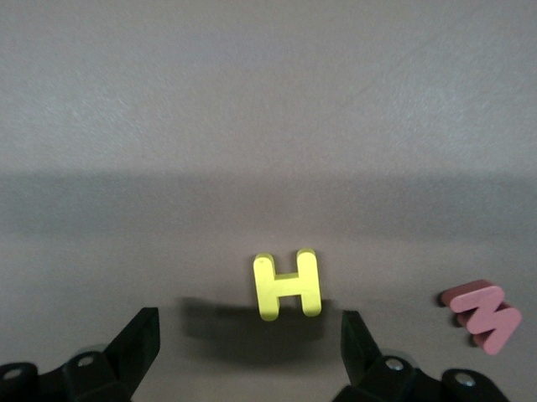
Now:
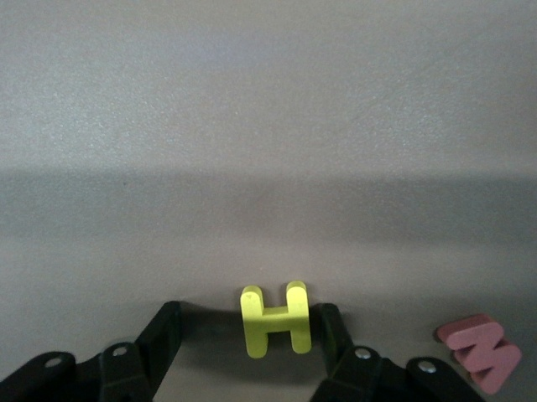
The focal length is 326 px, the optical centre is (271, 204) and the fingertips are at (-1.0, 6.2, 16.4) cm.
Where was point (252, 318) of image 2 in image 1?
[265, 283]
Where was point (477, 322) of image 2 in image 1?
[478, 286]
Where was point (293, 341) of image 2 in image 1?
[303, 304]
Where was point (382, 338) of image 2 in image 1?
[388, 304]
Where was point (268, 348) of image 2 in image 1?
[280, 313]
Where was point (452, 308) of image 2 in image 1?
[455, 274]
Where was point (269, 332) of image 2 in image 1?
[281, 296]
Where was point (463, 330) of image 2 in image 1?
[466, 294]
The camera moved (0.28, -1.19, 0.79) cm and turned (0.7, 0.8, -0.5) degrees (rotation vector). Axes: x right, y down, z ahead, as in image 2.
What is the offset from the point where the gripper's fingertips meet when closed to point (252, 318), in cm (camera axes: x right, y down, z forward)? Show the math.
Same point in image 1: (265, 283)
Lens distortion: small
Without the rotation = (265, 283) rotated by (-0.7, -0.8, 0.5) degrees = (260, 287)
Parallax in y = 287 - 318 = -31 px
Pixels from centre = 287 - 204 = 83 px
Depth = (focal length * move down - pixels from centre * move ahead) / parallax = (326 * (-1.19) - 83 * 0.79) / (-31) = (-387.94 - 65.57) / (-31) = -453.51 / (-31) = 14.6 cm
Right of the camera = (x - centre x) * depth / focal length = (252 - 271) * 14.6 / 326 = -0.9 cm
Down from the camera = (y - centre y) * depth / focal length = (318 - 204) * 14.6 / 326 = 5.1 cm
Offset = (right, down, depth) - fingertips = (-0.9, 5.1, 14.6) - (-1.0, 6.2, 16.4) = (0.1, -1.1, -1.8) cm
Would the fingertips close on that exact spot? maybe
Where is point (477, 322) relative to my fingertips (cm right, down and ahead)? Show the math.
Same point in image 1: (478, 286)
Lens distortion: small
Without the rotation = (478, 286) rotated by (-0.7, -0.8, 0.5) degrees = (472, 291)
Parallax in y = 291 - 322 = -31 px
Pixels from centre = 291 - 204 = 87 px
Depth = (focal length * move down - pixels from centre * move ahead) / parallax = (326 * (-1.19) - 87 * 0.79) / (-31) = (-387.94 - 68.73) / (-31) = -456.67 / (-31) = 14.7 cm
Right of the camera = (x - centre x) * depth / focal length = (477 - 271) * 14.7 / 326 = 9.3 cm
Down from the camera = (y - centre y) * depth / focal length = (322 - 204) * 14.7 / 326 = 5.3 cm
Offset = (right, down, depth) - fingertips = (9.3, 5.3, 14.7) - (-1.0, 6.2, 16.4) = (10.3, -0.9, -1.7) cm
Would the fingertips close on that exact spot? no
